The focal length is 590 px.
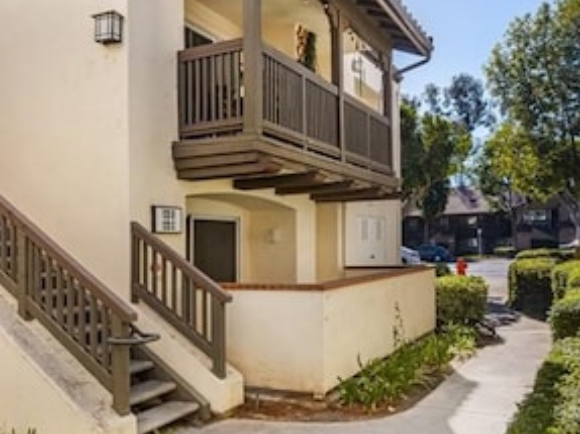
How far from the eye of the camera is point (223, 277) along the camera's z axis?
10773 millimetres

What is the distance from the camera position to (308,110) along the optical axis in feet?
28.5

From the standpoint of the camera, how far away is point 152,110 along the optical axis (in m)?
7.49

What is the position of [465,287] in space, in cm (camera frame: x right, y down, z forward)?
(402, 165, 1370)

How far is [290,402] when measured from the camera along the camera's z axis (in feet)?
23.4

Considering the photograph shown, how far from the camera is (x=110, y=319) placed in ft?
17.7

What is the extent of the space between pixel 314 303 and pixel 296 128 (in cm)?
256

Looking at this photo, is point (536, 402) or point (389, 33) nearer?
point (536, 402)

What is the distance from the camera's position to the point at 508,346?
1144 centimetres

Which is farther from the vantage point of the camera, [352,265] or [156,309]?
[352,265]

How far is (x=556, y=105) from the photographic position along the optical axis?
69.0 ft

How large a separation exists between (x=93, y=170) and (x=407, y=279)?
6.04m

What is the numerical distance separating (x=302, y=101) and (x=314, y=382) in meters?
3.91

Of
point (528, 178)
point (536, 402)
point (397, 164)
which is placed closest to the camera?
point (536, 402)

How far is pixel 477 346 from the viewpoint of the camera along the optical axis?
37.4 ft

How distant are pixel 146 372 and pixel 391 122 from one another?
25.2 ft

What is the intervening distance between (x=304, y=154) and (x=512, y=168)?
16485mm

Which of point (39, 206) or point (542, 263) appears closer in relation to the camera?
point (39, 206)

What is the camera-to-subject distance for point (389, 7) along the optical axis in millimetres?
10561

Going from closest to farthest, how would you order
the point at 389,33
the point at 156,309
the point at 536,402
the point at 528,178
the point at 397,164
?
the point at 536,402
the point at 156,309
the point at 389,33
the point at 397,164
the point at 528,178

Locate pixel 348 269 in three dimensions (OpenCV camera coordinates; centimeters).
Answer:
(135, 125, 1379)

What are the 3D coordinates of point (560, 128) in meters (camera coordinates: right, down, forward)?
(9.40, -3.06, 21.14)

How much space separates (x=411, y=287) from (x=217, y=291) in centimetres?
538
